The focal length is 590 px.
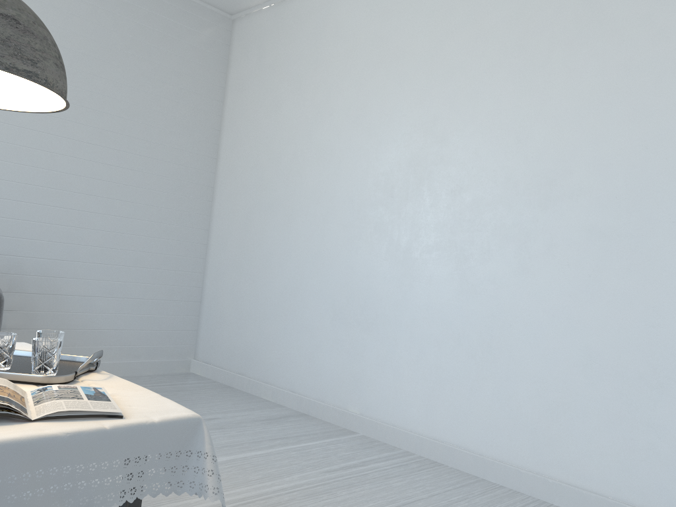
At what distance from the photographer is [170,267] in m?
5.74

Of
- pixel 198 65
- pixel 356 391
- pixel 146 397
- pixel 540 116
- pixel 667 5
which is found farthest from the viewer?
pixel 198 65

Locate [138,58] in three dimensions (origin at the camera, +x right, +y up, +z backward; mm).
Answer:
(-1831, 1886, -5368)

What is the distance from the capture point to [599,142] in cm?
332

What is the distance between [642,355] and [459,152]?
1712mm

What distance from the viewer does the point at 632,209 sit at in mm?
3167

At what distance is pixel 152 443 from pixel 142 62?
470 cm

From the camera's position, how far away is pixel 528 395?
137 inches

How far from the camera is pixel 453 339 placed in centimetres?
387

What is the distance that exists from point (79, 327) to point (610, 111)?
4.47m

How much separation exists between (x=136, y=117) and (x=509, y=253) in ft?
11.9

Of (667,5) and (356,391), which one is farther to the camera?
(356,391)

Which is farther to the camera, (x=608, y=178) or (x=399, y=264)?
(x=399, y=264)

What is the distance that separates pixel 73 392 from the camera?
1.66m

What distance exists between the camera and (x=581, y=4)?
3.46 m

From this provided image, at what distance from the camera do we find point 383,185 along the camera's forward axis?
14.5 feet

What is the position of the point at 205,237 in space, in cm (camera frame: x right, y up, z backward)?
(-136, 27, -600)

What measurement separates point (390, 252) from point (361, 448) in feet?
4.59

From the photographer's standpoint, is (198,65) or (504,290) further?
(198,65)

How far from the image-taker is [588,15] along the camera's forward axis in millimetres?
3432

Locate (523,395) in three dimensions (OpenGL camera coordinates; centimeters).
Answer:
(111, -78, -350)

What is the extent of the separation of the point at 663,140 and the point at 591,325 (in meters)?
1.05

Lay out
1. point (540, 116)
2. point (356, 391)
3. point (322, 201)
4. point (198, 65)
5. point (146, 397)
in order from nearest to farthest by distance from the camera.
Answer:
1. point (146, 397)
2. point (540, 116)
3. point (356, 391)
4. point (322, 201)
5. point (198, 65)
